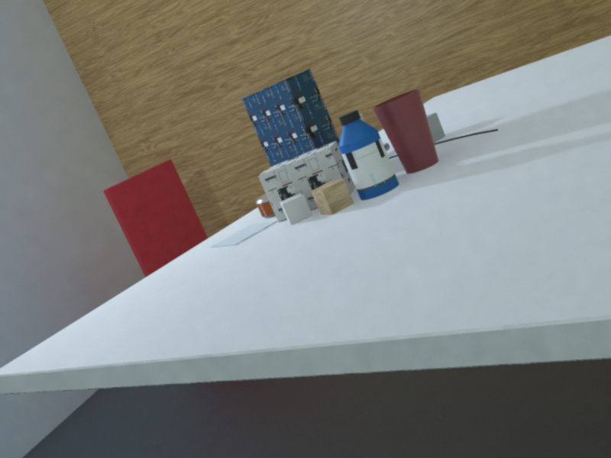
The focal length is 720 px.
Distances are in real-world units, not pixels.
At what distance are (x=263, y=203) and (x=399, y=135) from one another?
0.284m

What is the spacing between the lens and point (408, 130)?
1.080 meters

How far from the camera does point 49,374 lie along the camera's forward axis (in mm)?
877

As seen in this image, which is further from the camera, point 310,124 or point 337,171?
point 310,124

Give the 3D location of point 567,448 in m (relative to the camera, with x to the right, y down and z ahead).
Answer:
(0.645, 0.542, 1.772)

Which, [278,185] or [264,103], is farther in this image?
[264,103]

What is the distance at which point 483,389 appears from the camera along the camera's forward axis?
2.201 meters

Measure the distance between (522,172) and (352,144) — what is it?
0.904 feet

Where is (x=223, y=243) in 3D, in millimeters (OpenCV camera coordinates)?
(-137, 24, 1198)

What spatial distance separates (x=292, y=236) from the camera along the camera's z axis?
1.032 m

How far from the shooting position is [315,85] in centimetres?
124.7

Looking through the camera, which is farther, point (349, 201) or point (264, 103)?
point (264, 103)

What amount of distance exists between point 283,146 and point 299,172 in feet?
0.598

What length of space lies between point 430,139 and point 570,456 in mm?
1042

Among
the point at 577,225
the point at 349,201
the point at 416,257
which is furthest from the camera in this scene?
the point at 349,201

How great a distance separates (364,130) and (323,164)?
0.120 meters

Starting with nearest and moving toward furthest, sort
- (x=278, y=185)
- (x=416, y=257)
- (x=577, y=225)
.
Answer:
(x=577, y=225) < (x=416, y=257) < (x=278, y=185)

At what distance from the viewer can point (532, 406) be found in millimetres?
2006

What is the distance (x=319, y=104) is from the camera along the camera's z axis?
1.250 metres

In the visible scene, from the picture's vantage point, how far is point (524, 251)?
0.594 metres

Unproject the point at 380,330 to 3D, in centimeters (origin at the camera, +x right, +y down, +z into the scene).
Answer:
(5.9, 7.9, 56.1)

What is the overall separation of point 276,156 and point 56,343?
1.788 feet

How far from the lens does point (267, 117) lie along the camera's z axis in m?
1.314
